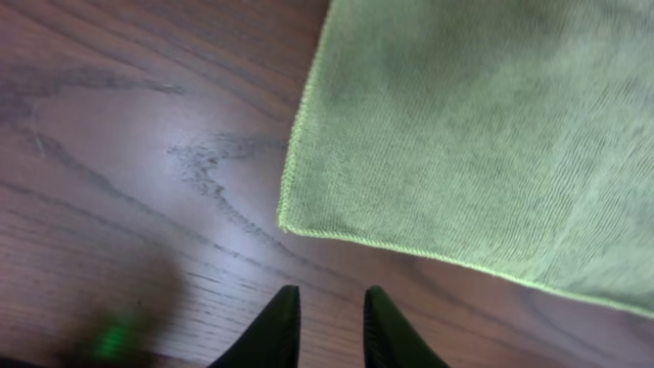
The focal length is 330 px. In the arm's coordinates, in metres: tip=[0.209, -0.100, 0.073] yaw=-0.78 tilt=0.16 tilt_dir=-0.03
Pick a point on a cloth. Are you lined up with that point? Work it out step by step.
Cloth: at (471, 158)
Where the gripper would land: (308, 192)
Error right in the image ≈ 0.087 m
Error up in the image ≈ 0.017 m
Image right, in the arm's axes = (cos(yaw), sin(yaw)) = (cos(-0.78), sin(-0.78)) = (0.711, -0.703)
Image up, in the arm's axes = (-sin(yaw), cos(yaw)) = (0.703, 0.711)
Move = error right × image right + error up × image up = 0.087 × (0.711, -0.703) + 0.017 × (0.703, 0.711) = (0.074, -0.049) m
Target = tip + move = (0.209, -0.100) + (0.074, -0.049) = (0.283, -0.149) m
Distance to move = √(0.074² + (-0.049)²) = 0.089 m
Lined up (within 0.02 m)? 0.089 ≥ 0.02, so no
